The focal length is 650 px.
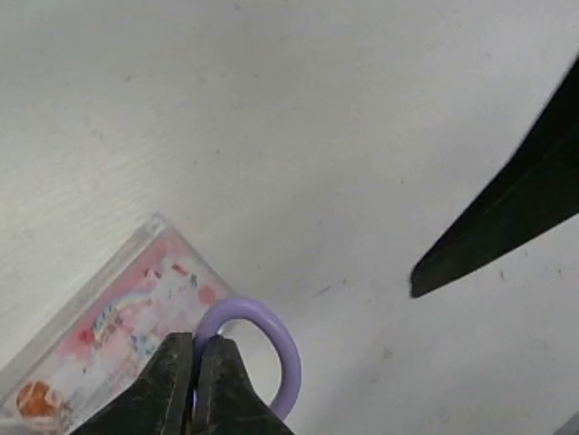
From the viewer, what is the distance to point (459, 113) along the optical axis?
1.385 ft

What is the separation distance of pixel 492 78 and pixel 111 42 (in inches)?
9.78

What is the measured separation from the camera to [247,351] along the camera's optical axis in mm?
325

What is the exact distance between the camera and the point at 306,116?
14.47 inches

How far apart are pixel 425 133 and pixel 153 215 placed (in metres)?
0.18

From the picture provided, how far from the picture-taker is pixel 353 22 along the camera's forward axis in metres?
0.40

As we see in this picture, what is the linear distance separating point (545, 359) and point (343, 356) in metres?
0.15

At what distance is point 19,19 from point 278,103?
5.41 inches

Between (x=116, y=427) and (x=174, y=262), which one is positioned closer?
(x=116, y=427)

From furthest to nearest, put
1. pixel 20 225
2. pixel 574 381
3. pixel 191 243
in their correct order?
pixel 574 381 > pixel 191 243 > pixel 20 225

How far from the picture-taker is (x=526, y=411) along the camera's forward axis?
407 mm

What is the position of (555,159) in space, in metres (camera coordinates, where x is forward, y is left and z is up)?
(0.175, -0.068, 0.014)

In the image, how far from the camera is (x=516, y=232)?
194mm

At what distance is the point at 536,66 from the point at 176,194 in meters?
0.28

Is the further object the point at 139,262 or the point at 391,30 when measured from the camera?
the point at 391,30

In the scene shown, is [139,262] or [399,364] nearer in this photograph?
[139,262]

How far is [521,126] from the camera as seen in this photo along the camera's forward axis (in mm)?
447

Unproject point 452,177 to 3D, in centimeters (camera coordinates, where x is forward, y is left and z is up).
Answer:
(41.1, -9.8, 2.3)

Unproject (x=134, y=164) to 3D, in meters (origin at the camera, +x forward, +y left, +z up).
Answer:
(0.314, 0.076, 0.026)

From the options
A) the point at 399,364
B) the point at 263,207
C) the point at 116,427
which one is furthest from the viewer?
the point at 399,364

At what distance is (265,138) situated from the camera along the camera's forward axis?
35.3 cm

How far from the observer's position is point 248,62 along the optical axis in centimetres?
35.6

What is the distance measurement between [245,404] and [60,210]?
0.721 feet
